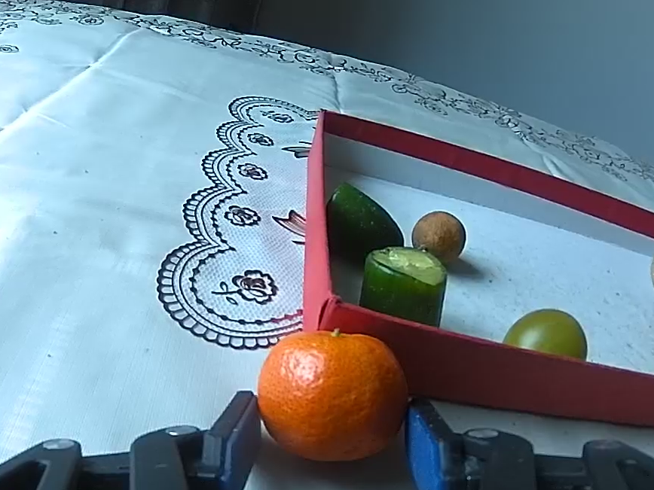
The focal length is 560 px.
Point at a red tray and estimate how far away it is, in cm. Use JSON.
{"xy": [503, 378], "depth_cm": 18.9}
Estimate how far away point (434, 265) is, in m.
0.212
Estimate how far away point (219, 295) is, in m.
0.214
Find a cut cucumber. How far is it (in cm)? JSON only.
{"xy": [403, 284], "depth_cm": 20.0}
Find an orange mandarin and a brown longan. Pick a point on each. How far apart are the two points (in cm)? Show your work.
Orange mandarin: at (334, 397), depth ≈ 13.7 cm
Brown longan: at (439, 235), depth ≈ 26.5 cm
Difference across the image ≈ 6.9 cm
Depth difference = 26.5 − 13.7 = 12.8 cm
Distance = √(difference across the image² + depth difference²) = √(6.9² + 12.8²) = 14.5 cm
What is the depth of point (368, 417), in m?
0.138
